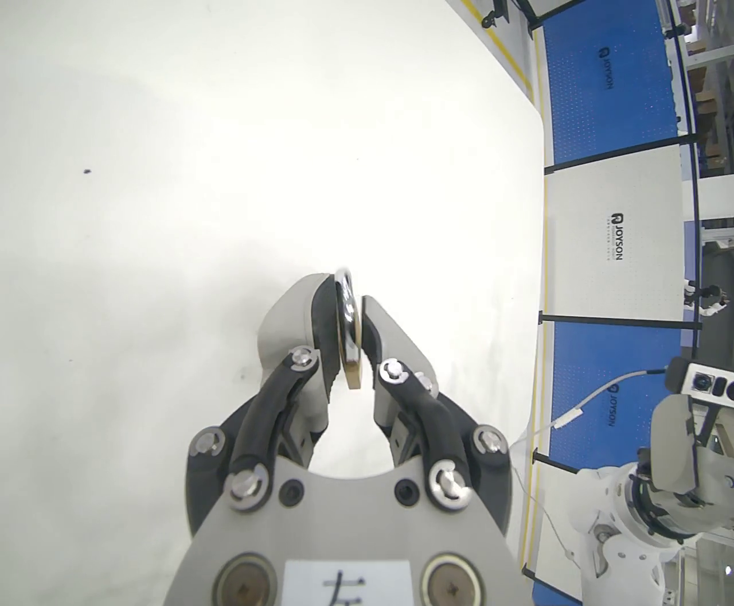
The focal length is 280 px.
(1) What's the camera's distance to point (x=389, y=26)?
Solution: I'd estimate 0.19 meters.
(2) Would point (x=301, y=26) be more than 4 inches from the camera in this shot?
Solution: yes
